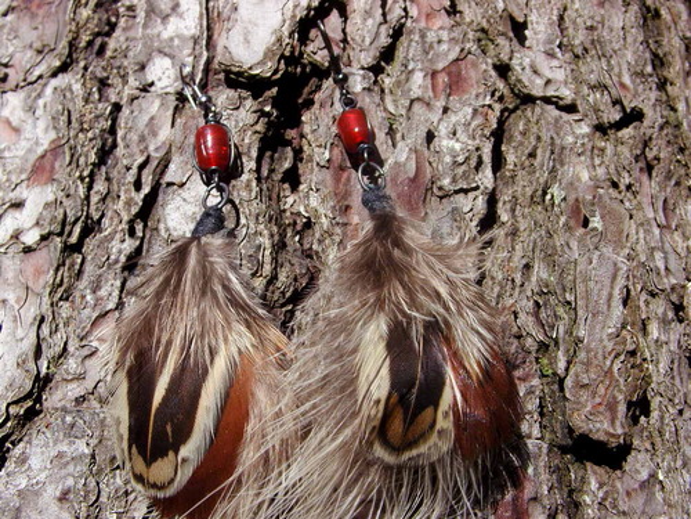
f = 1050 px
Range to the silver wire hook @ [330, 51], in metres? Approximately 0.209m.
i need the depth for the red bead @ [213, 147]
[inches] 8.0in or so.
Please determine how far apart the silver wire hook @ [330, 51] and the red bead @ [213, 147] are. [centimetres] My estimate is 3.1cm.
